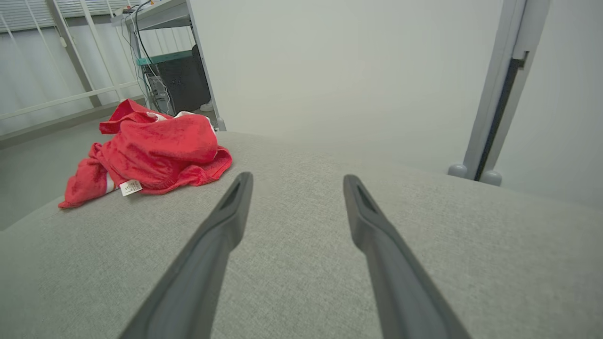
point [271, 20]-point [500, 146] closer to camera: point [500, 146]
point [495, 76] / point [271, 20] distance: 61.8 centimeters
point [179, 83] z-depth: 182.2 centimeters
